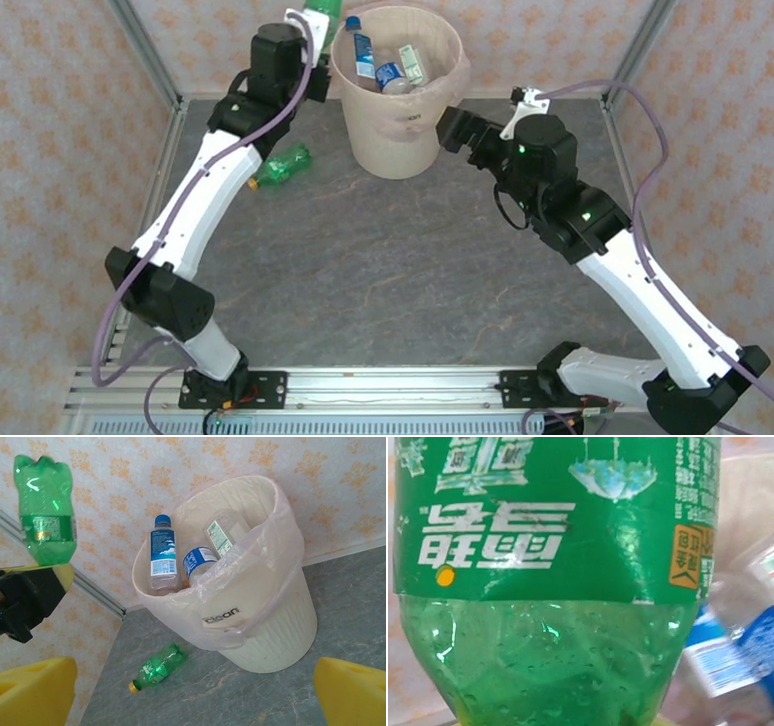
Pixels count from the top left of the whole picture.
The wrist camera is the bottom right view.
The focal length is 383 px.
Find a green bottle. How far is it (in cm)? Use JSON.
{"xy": [555, 606], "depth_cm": 5.3}
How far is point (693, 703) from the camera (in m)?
0.19
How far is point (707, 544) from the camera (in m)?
0.06
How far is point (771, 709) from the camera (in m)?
0.21
